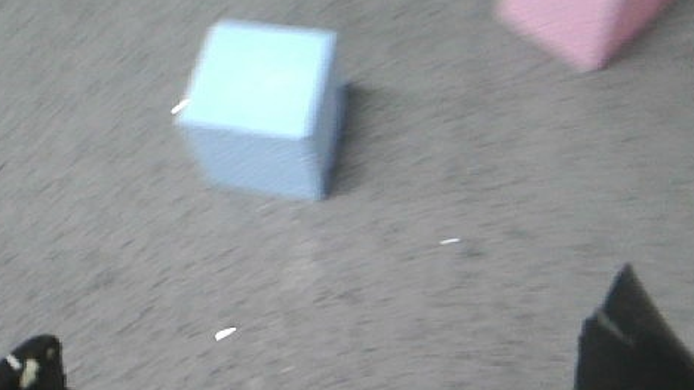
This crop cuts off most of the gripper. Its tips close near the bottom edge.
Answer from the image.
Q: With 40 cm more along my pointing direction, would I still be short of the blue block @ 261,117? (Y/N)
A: N
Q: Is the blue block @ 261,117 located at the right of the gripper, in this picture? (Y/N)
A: N
